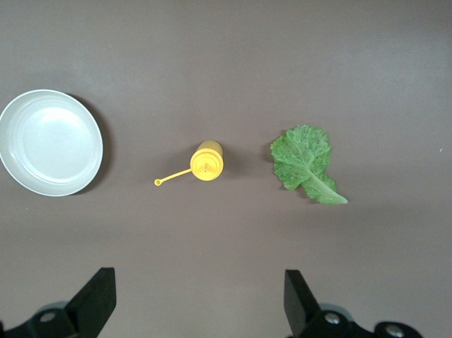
Input: Measure how far the yellow squeeze bottle is from the gripper's fingertips. (Unit: cm) Leave out the unit.
Output: 25.5
Input: Depth reading at the leaf at x=302, y=151, in cm? Leave out the unit.
Output: 53.6
Input: Determine the lateral and vertical displacement of the end effector required to align it with the leaf at x=302, y=151 in the tool frame. (Unit: cm)
Output: right: 16.4, up: 5.4
